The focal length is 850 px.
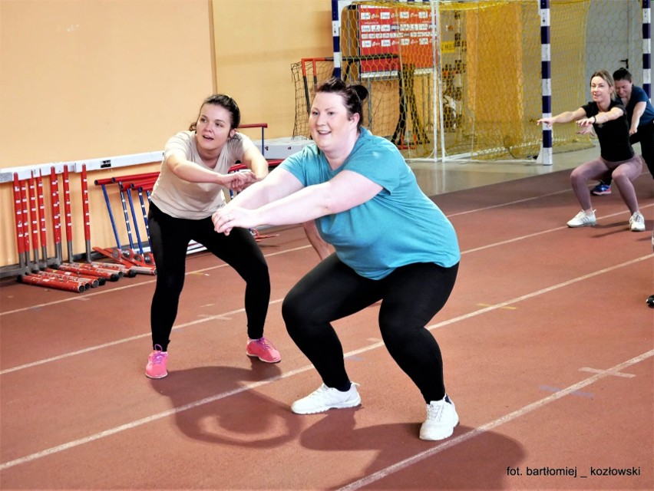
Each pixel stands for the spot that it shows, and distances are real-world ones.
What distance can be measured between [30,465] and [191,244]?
4622mm

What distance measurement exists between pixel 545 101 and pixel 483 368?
812cm

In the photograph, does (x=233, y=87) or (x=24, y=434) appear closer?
(x=24, y=434)

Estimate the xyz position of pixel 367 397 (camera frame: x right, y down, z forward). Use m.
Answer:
(0.19, 0.73, 4.05)

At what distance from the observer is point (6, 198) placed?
7.16 m

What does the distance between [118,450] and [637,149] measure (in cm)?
1165

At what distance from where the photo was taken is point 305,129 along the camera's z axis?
45.4 feet

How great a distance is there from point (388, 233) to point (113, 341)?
8.14ft

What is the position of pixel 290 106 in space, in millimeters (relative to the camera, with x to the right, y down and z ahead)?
(-596, -2276, 13828)

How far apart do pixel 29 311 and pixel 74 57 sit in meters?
2.57

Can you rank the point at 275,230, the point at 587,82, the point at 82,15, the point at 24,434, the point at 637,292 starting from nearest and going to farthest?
the point at 24,434
the point at 637,292
the point at 82,15
the point at 275,230
the point at 587,82

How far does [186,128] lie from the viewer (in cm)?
826

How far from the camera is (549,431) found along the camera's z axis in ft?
11.6

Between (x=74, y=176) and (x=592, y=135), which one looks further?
(x=592, y=135)

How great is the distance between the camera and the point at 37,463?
3508 millimetres

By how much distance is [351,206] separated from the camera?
10.9 ft

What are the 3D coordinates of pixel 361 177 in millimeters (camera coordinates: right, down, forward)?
(137, -267, 3328)

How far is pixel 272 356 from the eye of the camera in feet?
15.3

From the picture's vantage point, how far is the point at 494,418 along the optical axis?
3.71m

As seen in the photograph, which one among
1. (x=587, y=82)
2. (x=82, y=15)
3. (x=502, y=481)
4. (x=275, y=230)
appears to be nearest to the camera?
(x=502, y=481)

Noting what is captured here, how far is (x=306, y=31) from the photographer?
45.1 feet

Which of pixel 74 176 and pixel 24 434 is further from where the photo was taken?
pixel 74 176

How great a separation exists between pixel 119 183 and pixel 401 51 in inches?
292
